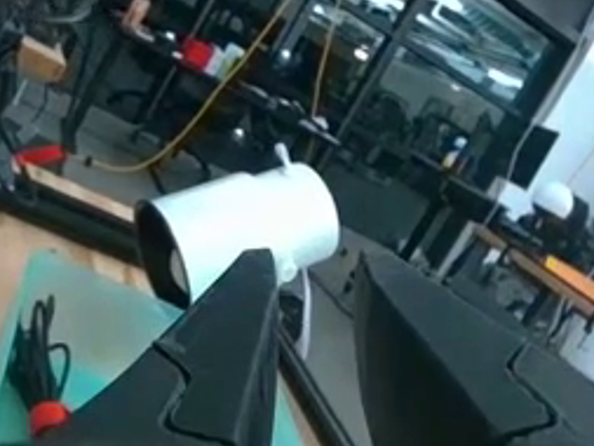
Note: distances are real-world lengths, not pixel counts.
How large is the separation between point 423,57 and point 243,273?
4.730m

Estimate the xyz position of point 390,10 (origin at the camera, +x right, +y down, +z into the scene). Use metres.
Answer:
(0.558, -1.275, 4.528)

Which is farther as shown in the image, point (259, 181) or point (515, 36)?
point (515, 36)

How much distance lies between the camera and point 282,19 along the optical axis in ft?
14.219

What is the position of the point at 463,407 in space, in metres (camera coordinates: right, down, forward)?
(0.015, 0.016, 0.071)

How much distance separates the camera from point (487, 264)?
380.0cm

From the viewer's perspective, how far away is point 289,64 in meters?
4.439

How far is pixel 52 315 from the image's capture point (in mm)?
510

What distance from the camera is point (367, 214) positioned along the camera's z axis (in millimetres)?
4701

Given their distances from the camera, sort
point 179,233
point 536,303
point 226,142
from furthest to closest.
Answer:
point 226,142
point 536,303
point 179,233

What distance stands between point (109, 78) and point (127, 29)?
0.935 ft

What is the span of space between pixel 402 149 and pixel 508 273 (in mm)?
1318

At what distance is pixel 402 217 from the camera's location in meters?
4.753

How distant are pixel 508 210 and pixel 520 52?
1.551 m

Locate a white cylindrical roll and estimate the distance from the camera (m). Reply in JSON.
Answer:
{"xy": [240, 231], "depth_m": 0.619}

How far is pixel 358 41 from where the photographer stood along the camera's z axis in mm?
4520

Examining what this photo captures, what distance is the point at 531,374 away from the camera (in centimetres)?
7.3

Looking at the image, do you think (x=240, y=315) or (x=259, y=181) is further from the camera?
(x=259, y=181)
